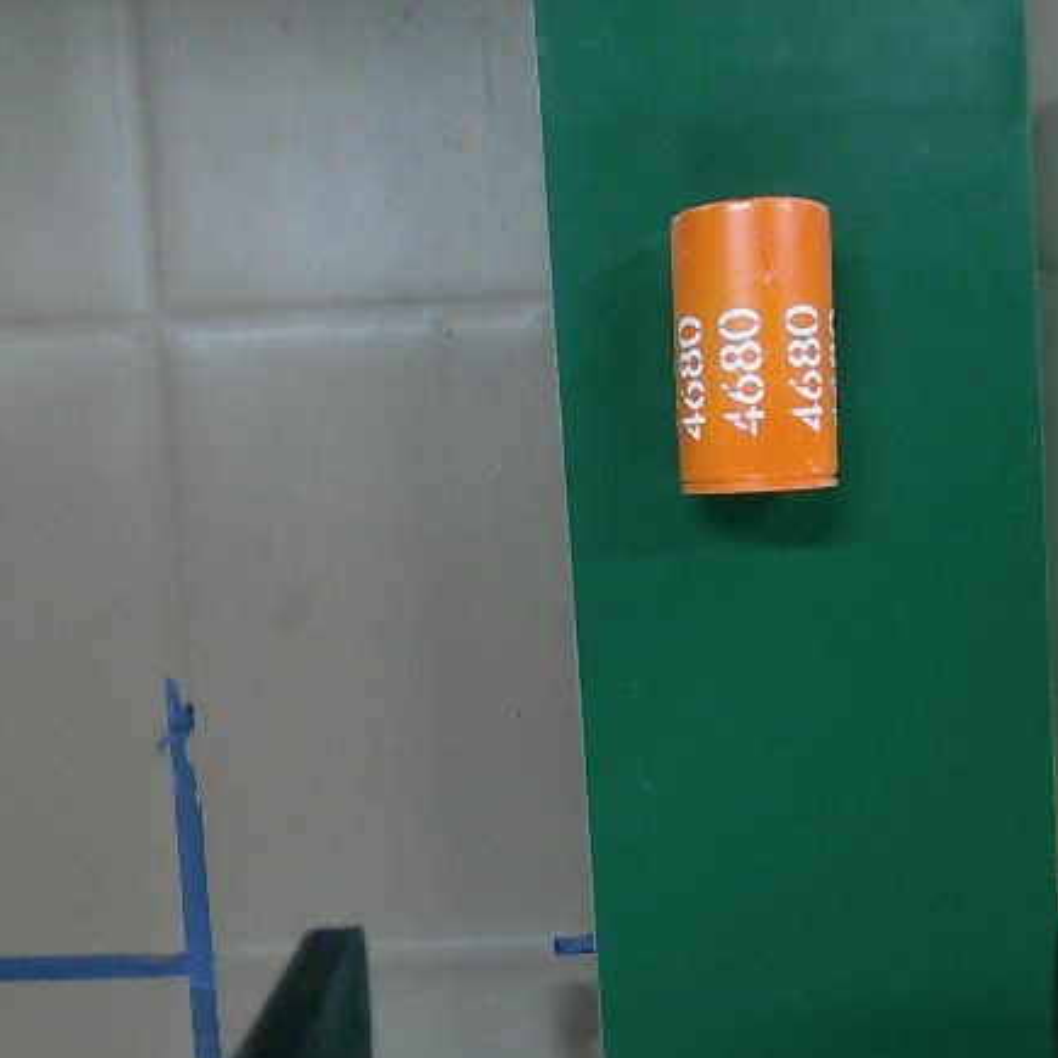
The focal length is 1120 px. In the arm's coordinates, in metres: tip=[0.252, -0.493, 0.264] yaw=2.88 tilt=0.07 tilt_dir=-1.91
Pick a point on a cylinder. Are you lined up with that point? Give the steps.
Cylinder: at (750, 256)
Spot straight below the gripper: (660, 711)
Error right in the picture: about 0.025 m
Error up in the picture: about 0.133 m
Picture right, in the arm's axes = (cos(yaw), sin(yaw)) = (cos(2.88), sin(2.88)) = (-0.966, 0.259)
Picture up, in the arm's axes = (-sin(yaw), cos(yaw)) = (-0.259, -0.966)
Move = error right * picture right + error up * picture up = 0.025 * (-0.966, 0.259) + 0.133 * (-0.259, -0.966) = (-0.059, -0.122) m
Goal = tip + move = (0.252, -0.493) + (-0.059, -0.122) = (0.193, -0.615) m
Distance to move = sqrt((-0.059)^2 + (-0.122)^2) = 0.136 m
Lined up (within 0.02 m)? 0.136 >= 0.02, so no
